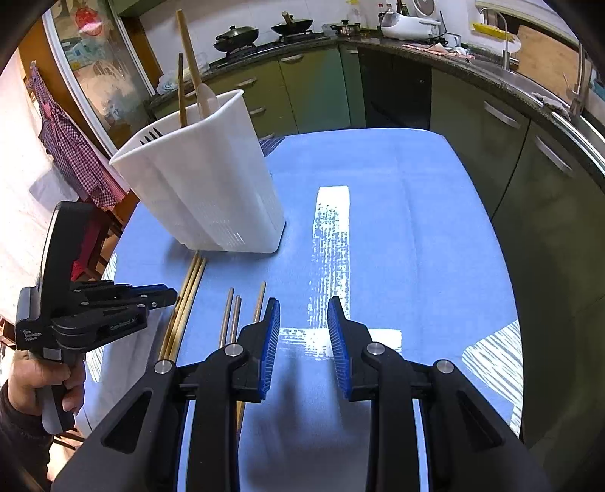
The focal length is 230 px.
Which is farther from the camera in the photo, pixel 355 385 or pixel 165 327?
pixel 165 327

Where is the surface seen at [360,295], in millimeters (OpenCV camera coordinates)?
(54, 41, 201)

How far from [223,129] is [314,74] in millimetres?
1501

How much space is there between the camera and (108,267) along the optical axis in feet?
1.044

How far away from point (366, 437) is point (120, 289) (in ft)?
0.875

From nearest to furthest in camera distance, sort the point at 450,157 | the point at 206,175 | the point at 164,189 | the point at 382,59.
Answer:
the point at 206,175
the point at 164,189
the point at 450,157
the point at 382,59

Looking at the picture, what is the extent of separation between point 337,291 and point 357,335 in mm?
119

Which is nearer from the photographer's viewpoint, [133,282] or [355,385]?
[355,385]

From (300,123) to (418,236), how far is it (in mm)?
1553

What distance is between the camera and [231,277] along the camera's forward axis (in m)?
0.245

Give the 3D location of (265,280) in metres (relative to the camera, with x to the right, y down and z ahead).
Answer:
(-0.036, 0.031, 0.234)

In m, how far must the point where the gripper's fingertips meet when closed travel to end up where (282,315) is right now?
0.084

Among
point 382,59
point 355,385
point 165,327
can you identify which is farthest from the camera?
point 382,59

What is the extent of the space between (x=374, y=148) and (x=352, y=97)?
1.305 m

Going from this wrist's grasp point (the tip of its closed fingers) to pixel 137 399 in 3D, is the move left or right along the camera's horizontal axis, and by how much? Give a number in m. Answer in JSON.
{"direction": "left", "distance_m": 0.053}

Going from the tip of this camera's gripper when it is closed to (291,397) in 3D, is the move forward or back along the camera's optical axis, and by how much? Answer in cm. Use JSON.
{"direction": "forward", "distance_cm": 3.4}

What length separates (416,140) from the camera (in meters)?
0.313

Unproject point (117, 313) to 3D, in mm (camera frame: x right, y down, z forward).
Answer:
(-138, 48, 131)

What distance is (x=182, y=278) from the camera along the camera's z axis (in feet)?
0.856

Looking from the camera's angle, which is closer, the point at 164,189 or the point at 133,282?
the point at 164,189

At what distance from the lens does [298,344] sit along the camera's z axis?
189 mm

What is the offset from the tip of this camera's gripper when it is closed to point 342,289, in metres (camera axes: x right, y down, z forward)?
(0.037, 0.000, 0.080)

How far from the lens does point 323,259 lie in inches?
9.14

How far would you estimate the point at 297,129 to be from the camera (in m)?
1.531

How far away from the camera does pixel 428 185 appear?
255 millimetres

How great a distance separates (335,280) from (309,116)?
157.7cm

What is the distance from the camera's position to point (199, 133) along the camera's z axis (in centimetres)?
12.6
